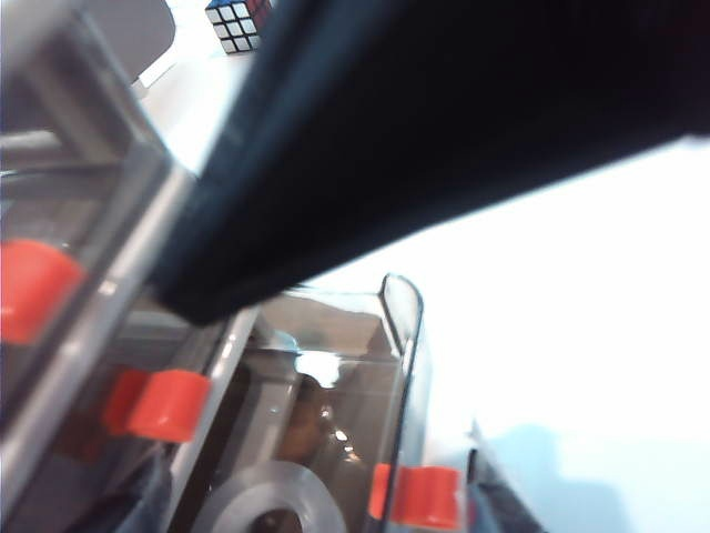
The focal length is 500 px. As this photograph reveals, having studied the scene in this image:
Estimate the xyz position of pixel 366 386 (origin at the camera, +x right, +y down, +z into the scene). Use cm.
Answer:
(0.1, 5.3, 22.6)

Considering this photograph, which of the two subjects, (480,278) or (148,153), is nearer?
(148,153)

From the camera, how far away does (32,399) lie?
99mm

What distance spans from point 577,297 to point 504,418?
0.091 meters

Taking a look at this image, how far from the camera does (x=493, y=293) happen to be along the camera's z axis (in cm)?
32.4

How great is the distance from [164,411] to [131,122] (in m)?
0.071

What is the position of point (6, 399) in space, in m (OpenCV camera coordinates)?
(-0.070, 0.026, 0.098)

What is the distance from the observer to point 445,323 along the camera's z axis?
31.8 centimetres

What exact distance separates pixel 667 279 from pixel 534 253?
3.04 inches

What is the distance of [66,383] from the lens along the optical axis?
0.335 ft

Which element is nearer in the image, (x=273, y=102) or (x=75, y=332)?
(x=273, y=102)

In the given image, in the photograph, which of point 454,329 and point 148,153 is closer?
point 148,153

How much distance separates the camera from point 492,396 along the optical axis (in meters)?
0.282

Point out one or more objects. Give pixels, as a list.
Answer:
- transparent tape (267,505)

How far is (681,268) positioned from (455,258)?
135mm

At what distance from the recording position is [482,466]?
8.9 cm

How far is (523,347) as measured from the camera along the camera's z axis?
0.297 meters

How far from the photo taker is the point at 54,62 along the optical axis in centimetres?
11.0
